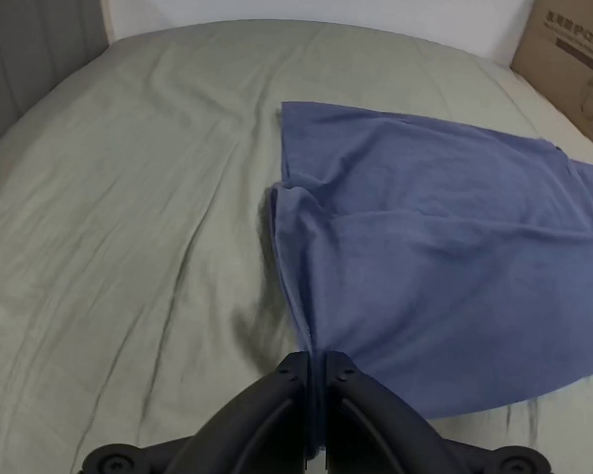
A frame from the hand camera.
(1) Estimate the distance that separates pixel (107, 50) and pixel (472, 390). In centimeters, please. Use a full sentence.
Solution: A string stretched from pixel (107, 50) to pixel (472, 390) would measure 107.8 cm.
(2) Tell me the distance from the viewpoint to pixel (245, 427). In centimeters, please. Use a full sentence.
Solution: Pixel (245, 427) has a depth from the camera of 6.0 cm.
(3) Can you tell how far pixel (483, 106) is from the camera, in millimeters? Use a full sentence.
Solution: Pixel (483, 106) sits 404 mm from the camera.
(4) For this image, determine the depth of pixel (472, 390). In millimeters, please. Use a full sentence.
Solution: The range from the camera to pixel (472, 390) is 137 mm.
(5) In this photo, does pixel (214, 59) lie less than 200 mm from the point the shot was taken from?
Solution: no
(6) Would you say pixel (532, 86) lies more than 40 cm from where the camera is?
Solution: yes
